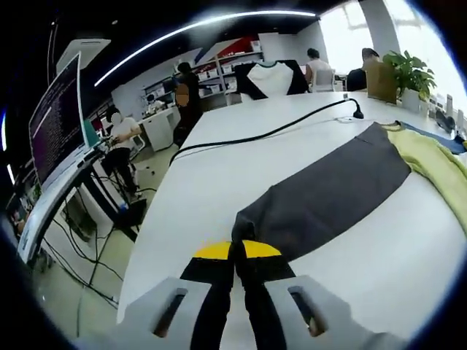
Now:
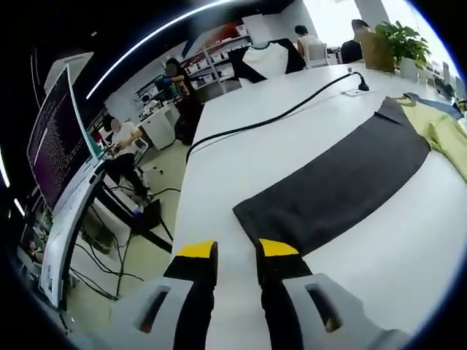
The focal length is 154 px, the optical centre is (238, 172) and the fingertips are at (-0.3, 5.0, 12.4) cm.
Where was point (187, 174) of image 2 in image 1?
[166, 178]
